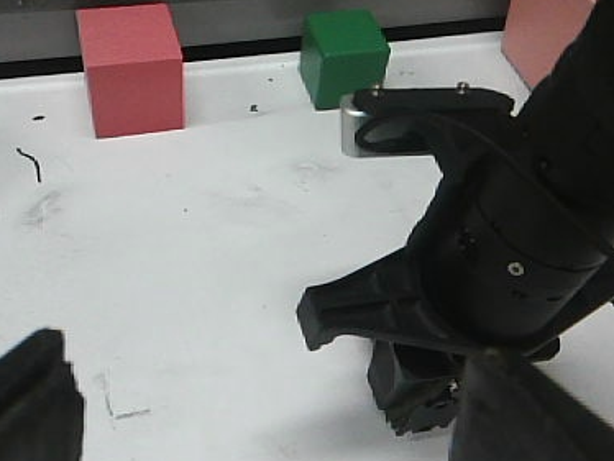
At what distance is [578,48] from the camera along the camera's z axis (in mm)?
233

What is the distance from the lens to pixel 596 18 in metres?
0.221

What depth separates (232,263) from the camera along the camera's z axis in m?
0.468

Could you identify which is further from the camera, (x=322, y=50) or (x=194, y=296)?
(x=322, y=50)

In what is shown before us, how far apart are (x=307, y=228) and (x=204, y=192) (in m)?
0.070

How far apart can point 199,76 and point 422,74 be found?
16.7 centimetres

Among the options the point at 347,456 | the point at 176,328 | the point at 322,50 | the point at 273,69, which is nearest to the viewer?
the point at 347,456

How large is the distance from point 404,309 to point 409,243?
32 mm

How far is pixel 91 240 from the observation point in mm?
469

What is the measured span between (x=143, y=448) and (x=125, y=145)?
214mm

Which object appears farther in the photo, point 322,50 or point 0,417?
point 322,50

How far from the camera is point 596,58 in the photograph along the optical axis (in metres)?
0.224

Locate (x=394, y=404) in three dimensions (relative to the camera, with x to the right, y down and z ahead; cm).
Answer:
(4.1, 8.2, 38.5)

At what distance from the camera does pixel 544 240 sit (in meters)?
0.277

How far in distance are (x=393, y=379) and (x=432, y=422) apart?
1.19 inches

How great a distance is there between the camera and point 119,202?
49.0 cm

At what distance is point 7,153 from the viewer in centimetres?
50.7

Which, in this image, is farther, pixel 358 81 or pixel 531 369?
pixel 358 81

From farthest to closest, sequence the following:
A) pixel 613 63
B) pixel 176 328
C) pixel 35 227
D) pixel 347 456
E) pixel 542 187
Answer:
pixel 35 227 → pixel 176 328 → pixel 347 456 → pixel 542 187 → pixel 613 63

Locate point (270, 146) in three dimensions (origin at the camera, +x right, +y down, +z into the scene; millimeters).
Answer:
(-25, -56, 537)

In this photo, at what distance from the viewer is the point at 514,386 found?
3.70 inches

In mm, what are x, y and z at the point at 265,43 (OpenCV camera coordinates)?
(-32, -141, 603)
